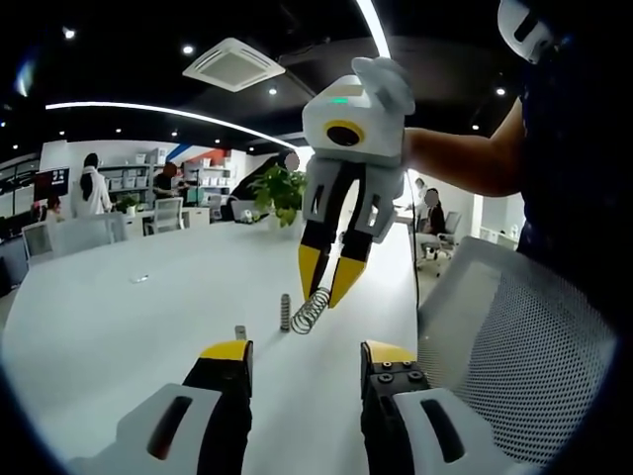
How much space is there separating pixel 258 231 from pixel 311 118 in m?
1.043

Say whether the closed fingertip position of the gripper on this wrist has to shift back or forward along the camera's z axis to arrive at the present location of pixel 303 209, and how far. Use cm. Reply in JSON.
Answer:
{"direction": "forward", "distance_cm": 6.9}

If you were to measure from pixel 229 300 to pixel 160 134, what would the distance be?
5571 mm

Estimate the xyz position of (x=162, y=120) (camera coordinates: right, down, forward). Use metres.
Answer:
(-3.534, -2.948, 3.289)

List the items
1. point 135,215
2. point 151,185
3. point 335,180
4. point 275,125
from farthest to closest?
point 275,125
point 151,185
point 135,215
point 335,180

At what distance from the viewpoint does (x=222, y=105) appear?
10.668ft

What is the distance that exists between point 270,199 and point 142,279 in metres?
0.615

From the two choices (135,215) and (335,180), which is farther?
(135,215)

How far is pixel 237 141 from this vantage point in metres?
5.390

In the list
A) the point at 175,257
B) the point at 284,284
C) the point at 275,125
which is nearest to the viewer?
the point at 284,284

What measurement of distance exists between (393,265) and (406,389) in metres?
0.604

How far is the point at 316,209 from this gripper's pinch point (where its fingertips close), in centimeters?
11.0

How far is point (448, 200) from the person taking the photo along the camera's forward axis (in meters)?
3.970

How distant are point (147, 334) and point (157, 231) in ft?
10.587

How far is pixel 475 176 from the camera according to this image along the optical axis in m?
0.222

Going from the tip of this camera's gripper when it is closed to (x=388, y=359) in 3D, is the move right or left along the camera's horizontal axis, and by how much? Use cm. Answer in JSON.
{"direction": "right", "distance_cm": 3.2}

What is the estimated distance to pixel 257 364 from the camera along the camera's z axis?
21.8cm

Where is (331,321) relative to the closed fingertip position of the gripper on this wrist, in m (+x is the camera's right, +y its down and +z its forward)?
(0.027, 0.065, 0.211)

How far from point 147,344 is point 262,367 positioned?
174 mm

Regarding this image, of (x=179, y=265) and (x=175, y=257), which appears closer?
(x=179, y=265)

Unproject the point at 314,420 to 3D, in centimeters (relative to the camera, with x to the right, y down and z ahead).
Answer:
(0.1, 16.5, 14.7)

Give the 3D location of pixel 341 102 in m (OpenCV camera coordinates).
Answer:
(0.018, -0.089, 0.107)

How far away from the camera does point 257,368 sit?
212 millimetres

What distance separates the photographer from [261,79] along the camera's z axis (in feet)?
6.606

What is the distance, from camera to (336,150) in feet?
0.507

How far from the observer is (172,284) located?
399 mm

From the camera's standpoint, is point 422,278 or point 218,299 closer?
point 218,299
